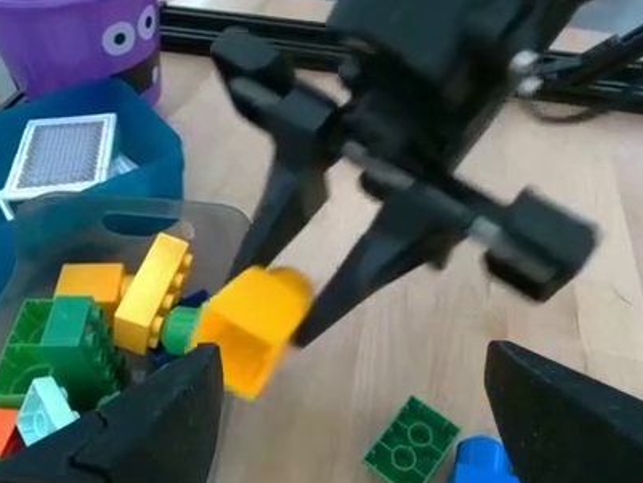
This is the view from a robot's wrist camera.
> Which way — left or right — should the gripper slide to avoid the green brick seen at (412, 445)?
left
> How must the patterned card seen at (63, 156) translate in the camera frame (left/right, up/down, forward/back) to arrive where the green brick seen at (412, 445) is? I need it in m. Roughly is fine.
right by 0.23m, down by 0.17m and back by 0.09m
